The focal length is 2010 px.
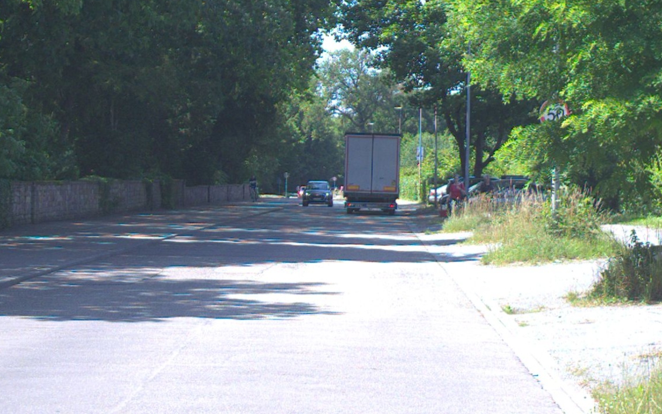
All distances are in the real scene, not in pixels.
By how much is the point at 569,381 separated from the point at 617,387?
3.19ft

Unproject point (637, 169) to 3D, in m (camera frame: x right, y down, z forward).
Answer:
(3.77, -0.46, 24.73)

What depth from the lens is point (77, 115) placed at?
6924cm

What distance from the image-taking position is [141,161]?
261 feet

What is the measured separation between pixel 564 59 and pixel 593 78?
2.23 ft

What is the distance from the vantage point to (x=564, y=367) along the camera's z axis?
1734 centimetres

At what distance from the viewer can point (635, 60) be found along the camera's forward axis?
2234 cm

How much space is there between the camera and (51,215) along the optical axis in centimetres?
5703

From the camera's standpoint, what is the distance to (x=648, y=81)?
2321 centimetres

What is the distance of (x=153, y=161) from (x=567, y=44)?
184 feet

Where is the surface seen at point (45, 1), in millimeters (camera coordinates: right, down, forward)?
(-6500, -4644, 45937)

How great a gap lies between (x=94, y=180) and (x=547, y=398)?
172 ft

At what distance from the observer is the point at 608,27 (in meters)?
22.4

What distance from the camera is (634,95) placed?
23028mm

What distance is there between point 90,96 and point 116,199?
662 centimetres

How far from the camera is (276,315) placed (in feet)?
76.7

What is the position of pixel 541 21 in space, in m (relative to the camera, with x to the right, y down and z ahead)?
(2.43, -2.12, 23.23)

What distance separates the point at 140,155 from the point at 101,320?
5721 cm
